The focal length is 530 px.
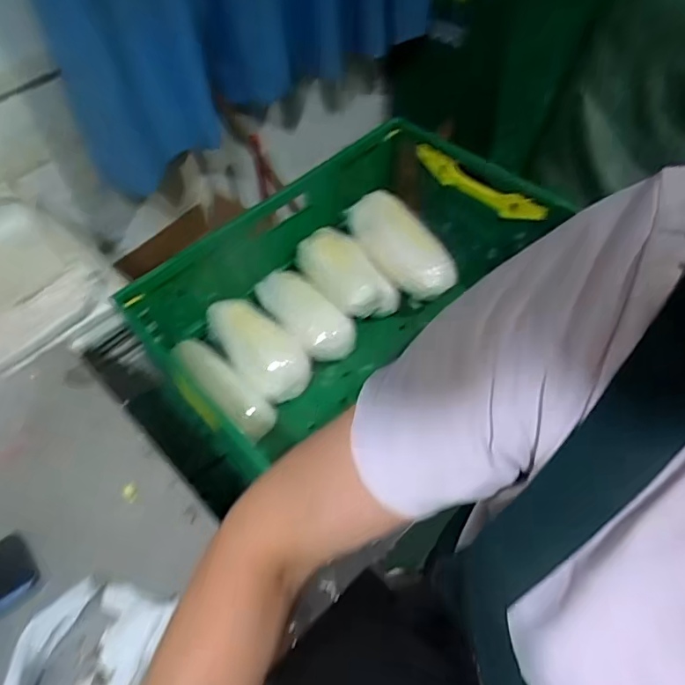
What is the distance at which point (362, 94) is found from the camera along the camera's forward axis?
140.6 centimetres

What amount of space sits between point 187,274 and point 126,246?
0.51m

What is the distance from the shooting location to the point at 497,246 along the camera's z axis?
36.86 inches

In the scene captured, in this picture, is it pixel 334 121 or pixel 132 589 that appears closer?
pixel 132 589

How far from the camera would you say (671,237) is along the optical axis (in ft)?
0.58

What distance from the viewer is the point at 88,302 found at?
2.623ft

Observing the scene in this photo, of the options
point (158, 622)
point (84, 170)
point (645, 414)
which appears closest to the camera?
point (645, 414)

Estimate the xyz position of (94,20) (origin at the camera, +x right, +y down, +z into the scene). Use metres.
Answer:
(-0.382, -0.496, 0.812)

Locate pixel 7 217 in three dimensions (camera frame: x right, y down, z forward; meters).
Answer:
(-0.503, -0.187, 0.790)

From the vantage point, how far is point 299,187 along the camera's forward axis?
857 millimetres

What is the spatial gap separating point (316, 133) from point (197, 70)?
0.53 meters

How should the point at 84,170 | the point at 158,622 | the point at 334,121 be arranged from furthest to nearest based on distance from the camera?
the point at 334,121, the point at 84,170, the point at 158,622

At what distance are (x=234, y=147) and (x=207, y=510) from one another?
2.735ft

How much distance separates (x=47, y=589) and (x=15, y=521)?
0.17 meters

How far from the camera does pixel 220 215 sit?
1346 mm

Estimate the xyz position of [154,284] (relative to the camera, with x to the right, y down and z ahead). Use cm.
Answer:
(-26.7, -8.2, 74.9)

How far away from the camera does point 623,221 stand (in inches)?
7.73

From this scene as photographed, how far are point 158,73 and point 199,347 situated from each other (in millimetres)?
499

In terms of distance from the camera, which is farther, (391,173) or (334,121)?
(334,121)

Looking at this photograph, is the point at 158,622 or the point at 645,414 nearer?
the point at 645,414

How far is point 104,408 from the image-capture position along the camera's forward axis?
26.95 inches

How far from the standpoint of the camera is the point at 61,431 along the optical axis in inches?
26.50

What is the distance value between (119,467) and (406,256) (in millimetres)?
536
